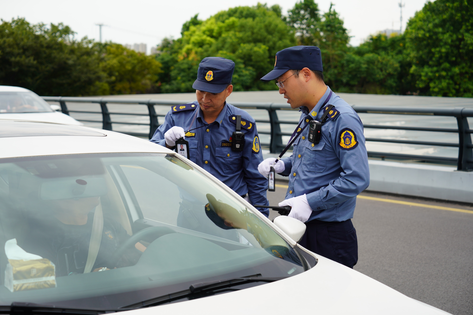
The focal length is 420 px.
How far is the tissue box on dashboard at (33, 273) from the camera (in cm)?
165.1
